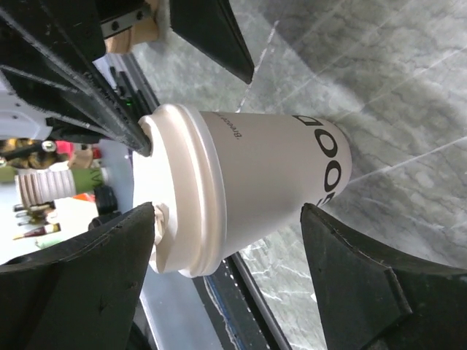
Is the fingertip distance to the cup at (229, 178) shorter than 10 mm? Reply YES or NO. NO
